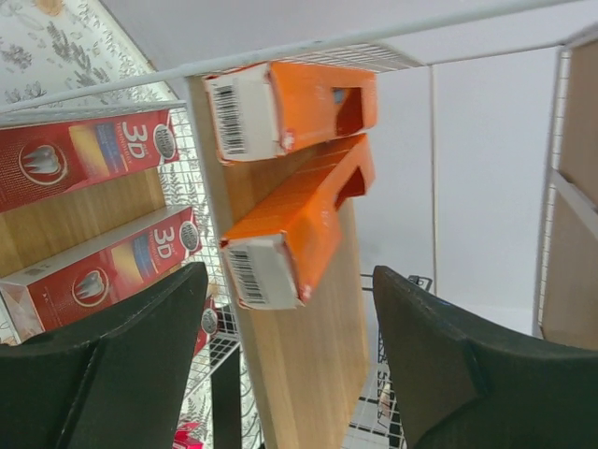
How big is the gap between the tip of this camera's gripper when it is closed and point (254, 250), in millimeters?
17

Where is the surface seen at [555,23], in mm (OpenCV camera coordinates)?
(236, -182, 325)

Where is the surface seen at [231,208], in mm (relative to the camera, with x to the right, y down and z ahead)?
(-27, -9, 167)

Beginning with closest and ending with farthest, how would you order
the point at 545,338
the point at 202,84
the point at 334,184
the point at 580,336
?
the point at 202,84 → the point at 334,184 → the point at 580,336 → the point at 545,338

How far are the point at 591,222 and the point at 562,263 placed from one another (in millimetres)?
79

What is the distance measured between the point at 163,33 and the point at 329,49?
1.196ft

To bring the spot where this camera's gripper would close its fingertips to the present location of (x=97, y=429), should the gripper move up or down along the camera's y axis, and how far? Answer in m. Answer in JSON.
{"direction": "down", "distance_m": 0.021}

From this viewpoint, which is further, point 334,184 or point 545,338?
point 545,338

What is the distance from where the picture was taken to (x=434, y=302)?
0.331ft

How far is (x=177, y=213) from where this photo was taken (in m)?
0.409

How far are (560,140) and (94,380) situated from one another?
0.311 meters

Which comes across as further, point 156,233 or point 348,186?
point 156,233

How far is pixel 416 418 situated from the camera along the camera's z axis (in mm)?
97

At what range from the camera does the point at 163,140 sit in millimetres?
384

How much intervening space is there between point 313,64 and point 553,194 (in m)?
0.219

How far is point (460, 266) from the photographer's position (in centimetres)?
74.0

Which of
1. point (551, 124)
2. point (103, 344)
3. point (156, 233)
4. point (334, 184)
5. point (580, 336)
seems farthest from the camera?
point (156, 233)

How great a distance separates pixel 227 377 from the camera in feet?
1.617

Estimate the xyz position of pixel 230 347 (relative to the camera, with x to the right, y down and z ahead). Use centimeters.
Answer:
(-7.8, 15.2, 46.6)

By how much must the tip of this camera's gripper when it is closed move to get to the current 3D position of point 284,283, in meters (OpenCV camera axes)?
(-0.002, 0.006, 0.007)

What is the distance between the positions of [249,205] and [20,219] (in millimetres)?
235

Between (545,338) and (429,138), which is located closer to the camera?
(545,338)

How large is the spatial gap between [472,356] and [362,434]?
73.9cm

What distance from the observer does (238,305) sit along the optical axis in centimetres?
17.7

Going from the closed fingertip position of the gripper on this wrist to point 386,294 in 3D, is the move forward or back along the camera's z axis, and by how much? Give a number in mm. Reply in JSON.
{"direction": "back", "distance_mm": 22}

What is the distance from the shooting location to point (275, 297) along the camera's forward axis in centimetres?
16.2

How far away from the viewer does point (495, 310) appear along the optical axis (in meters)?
0.856
